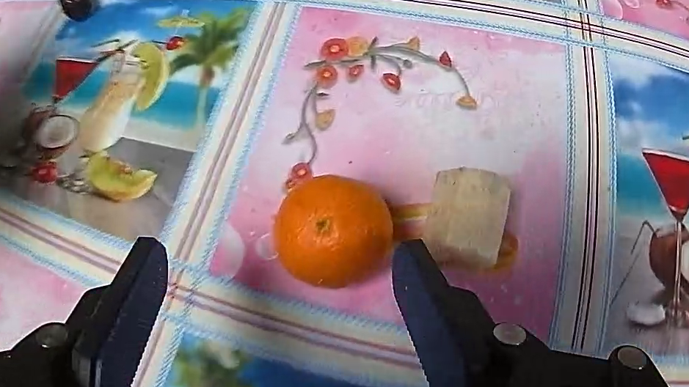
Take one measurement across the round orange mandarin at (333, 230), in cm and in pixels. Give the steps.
True span ~ 3.5 cm
Edge pixels: (318, 287), (348, 178)
Apparent span = sqrt((348 - 318)**2 + (287 - 178)**2) = 113 px
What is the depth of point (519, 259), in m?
0.135
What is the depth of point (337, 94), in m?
0.183
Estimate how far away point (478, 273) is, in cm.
13.6
